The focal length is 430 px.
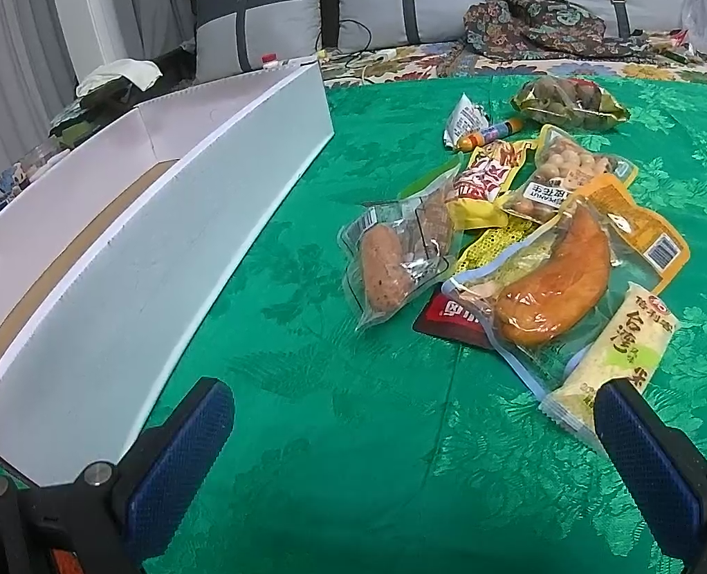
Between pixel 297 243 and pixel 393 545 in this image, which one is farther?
pixel 297 243

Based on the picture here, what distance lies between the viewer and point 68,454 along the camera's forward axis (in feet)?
0.581

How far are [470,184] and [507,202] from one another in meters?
0.040

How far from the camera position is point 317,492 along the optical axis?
0.551 ft

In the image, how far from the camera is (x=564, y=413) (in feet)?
0.501

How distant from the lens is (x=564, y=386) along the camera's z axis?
0.157 meters

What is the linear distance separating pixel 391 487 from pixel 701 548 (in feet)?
0.437

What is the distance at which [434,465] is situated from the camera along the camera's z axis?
6.51 inches

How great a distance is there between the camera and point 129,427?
22.2cm

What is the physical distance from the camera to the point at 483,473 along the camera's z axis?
0.156 metres

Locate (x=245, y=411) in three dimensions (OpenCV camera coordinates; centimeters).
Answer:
(-5.7, 6.4, 20.8)

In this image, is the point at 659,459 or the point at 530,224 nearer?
the point at 659,459

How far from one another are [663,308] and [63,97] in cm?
261.5

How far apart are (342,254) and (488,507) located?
0.610ft

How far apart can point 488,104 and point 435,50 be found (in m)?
0.753

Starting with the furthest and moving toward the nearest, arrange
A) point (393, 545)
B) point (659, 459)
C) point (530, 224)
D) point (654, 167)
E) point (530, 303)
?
point (654, 167) > point (530, 224) > point (530, 303) > point (393, 545) > point (659, 459)

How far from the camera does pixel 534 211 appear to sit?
9.54 inches

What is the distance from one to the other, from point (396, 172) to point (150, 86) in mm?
1434

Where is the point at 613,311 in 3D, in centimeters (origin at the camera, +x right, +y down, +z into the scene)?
(13.2, 1.5, 19.0)

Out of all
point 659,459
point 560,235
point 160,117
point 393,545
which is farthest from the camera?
point 160,117

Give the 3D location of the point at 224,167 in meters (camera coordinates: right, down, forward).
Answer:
(-0.101, -0.090, 0.309)

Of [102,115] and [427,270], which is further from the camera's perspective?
[102,115]

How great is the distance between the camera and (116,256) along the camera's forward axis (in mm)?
218
